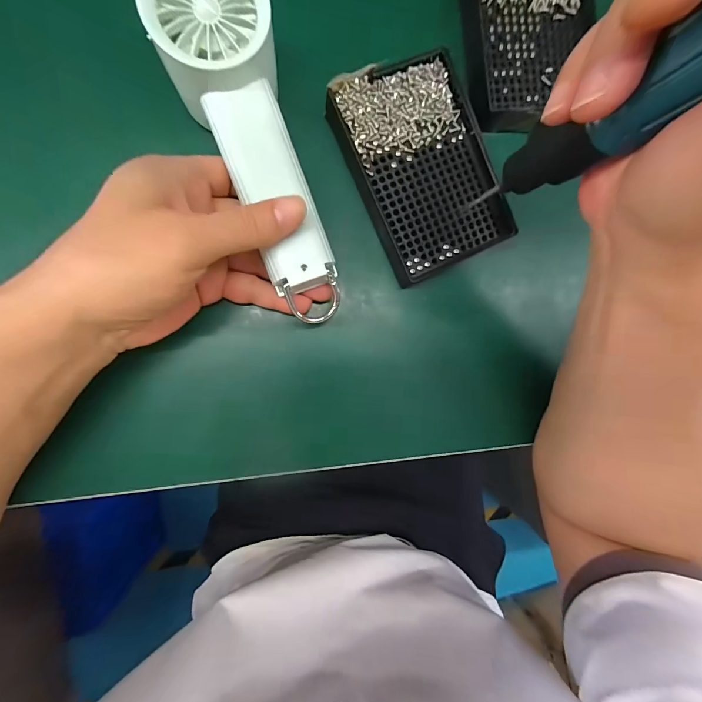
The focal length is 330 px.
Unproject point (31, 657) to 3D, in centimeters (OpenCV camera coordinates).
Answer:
(-61.4, 59.0, 63.5)

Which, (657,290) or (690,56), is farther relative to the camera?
(657,290)

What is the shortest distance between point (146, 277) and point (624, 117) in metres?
0.196

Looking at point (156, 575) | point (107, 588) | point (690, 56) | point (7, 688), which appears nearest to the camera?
point (690, 56)

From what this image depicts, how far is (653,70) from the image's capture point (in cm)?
10.4

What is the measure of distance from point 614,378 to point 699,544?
152 mm

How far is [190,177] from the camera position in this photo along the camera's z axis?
173mm

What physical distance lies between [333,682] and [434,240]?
0.320 metres

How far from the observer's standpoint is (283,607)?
268 mm

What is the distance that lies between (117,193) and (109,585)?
38.50 inches

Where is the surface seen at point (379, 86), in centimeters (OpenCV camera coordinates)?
(1.9, -17.6, 21.9)

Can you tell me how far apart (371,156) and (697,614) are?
338mm

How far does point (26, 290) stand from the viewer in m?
0.137

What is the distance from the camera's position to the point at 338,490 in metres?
0.555

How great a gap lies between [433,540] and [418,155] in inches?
20.00

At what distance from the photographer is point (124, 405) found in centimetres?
22.6

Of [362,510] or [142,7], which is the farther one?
[362,510]

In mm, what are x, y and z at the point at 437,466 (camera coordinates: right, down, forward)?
(136, 183, 522)

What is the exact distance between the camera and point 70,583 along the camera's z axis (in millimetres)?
700

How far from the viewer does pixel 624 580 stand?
8.25 inches

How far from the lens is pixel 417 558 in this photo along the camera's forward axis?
321 mm

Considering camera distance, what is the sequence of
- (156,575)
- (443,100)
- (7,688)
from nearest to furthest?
(443,100) < (7,688) < (156,575)
